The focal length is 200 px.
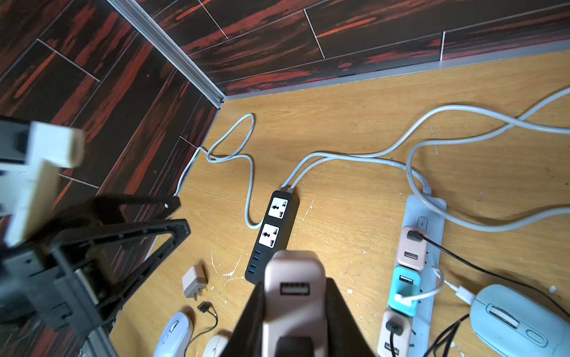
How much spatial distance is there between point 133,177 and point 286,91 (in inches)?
19.75

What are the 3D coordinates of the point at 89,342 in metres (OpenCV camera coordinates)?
(-0.536, 0.414, 0.535)

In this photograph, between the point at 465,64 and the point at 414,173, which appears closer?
the point at 414,173

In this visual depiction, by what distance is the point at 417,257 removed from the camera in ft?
0.688

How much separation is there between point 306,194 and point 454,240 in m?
0.228

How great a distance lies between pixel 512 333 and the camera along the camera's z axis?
18.4cm

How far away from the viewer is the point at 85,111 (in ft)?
1.591

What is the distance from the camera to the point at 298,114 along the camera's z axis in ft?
1.630

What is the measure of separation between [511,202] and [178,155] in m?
0.789

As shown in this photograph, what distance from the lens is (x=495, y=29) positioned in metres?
0.313

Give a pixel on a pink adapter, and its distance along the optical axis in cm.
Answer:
(293, 268), 8.3 cm

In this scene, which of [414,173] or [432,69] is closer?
[414,173]

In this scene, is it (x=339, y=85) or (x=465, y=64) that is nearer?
(x=465, y=64)

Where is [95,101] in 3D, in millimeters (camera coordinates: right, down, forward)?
(-484, -174, 498)

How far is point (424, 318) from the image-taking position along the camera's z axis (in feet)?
0.728

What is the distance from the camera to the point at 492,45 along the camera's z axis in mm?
331

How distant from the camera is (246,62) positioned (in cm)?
56.6

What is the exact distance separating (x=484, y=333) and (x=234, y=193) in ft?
1.488
